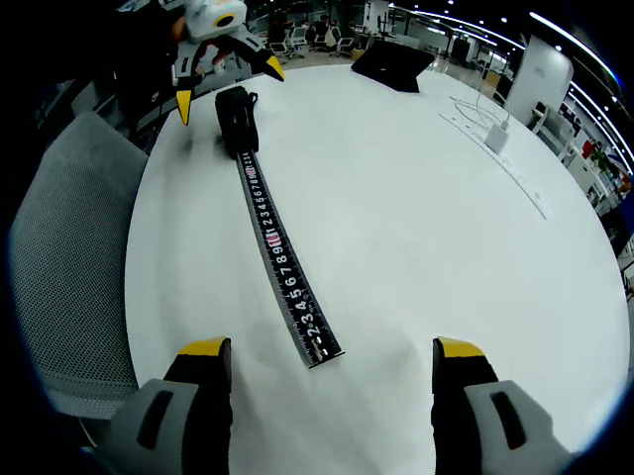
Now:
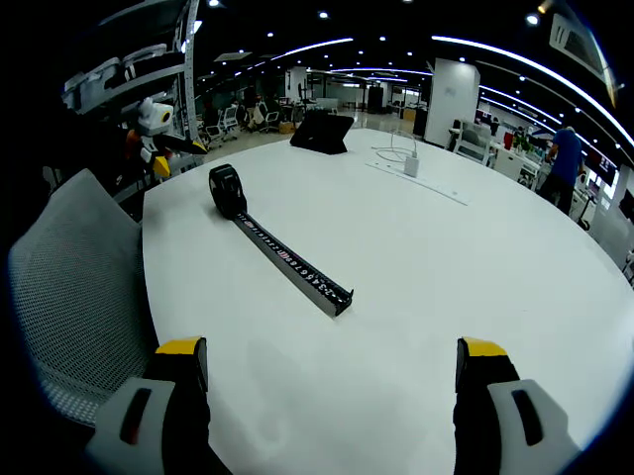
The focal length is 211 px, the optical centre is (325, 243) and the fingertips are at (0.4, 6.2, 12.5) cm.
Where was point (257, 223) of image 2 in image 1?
[260, 170]
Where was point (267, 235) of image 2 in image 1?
[264, 190]
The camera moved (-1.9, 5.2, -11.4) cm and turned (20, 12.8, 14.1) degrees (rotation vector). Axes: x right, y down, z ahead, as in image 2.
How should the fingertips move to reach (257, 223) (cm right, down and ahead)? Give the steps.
Same point in image 1: (260, 170)
Lens distortion: small
With the camera's turn undone = (260, 170) rotated by (-20, -12.8, -14.1) degrees = (200, 267)
Parallax in x = 200 - 257 = -57 px
Pixels from centre = 200 - 325 = -125 px
Depth = (focal length × move right - pixels from centre × move ahead) / parallax = (211 × (-1.9) - (-125) × (-11.4)) / (-57) = (-400.9 - 1425) / (-57) = -1825.9 / (-57) = 32.0 cm
Right of the camera ≈ -10.8 cm
Down from the camera ≈ -3.2 cm
Offset = (right, down, depth) - fingertips = (-10.8, -3.2, 32.0) - (0.4, 6.2, 12.5) = (-11.2, -9.4, 19.5) cm
Between the fingers? no
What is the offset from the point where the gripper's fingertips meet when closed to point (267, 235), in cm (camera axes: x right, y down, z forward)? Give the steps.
Same point in image 1: (264, 190)
Lens distortion: small
With the camera's turn undone = (264, 190) rotated by (-20, -12.8, -14.1) degrees = (207, 287)
Parallax in x = 207 - 267 = -60 px
Pixels from centre = 207 - 325 = -118 px
Depth = (focal length × move right - pixels from centre × move ahead) / parallax = (211 × (-1.9) - (-118) × (-11.4)) / (-60) = (-400.9 - 1345.2) / (-60) = -1746.1 / (-60) = 29.1 cm
Right of the camera ≈ -8.2 cm
Down from the camera ≈ -1.1 cm
Offset = (right, down, depth) - fingertips = (-8.2, -1.1, 29.1) - (0.4, 6.2, 12.5) = (-8.6, -7.3, 16.6) cm
Between the fingers? no
